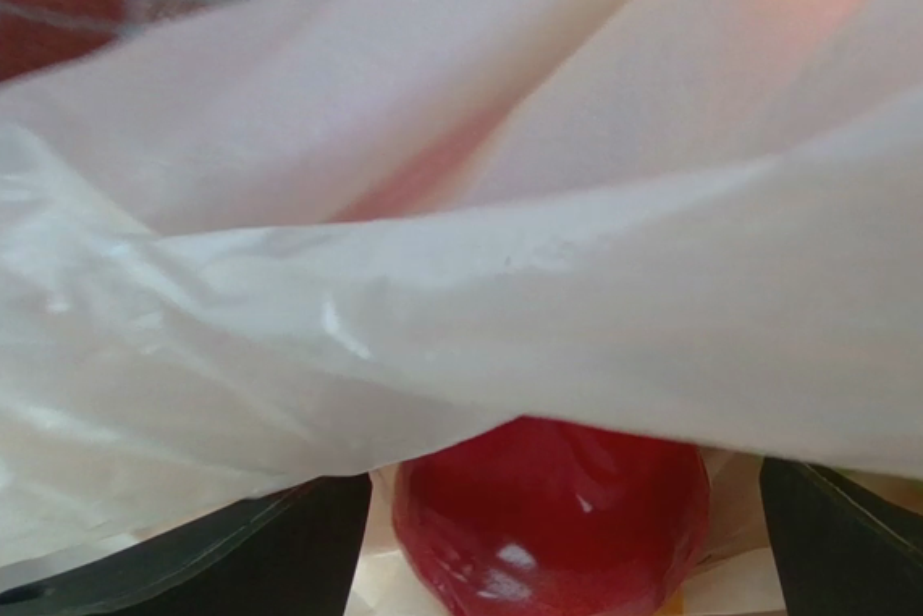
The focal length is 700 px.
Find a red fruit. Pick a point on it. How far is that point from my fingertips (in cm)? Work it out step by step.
Where the fingertips would meet: pixel (562, 466), depth ≈ 14.9 cm
Red fruit: pixel (552, 524), depth ≈ 13.8 cm
Ahead = object depth − fingertip depth = 13.8 − 14.9 = -1.1 cm
Right of the fingertips ≈ -0.2 cm
Down from the fingertips ≈ 1.0 cm
Distance = √(ahead² + right² + down²) = √((-1.1)² + (-0.2)² + 1.0²) = 1.5 cm
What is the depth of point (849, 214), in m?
0.142
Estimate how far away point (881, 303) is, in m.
0.142
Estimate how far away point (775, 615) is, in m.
0.173
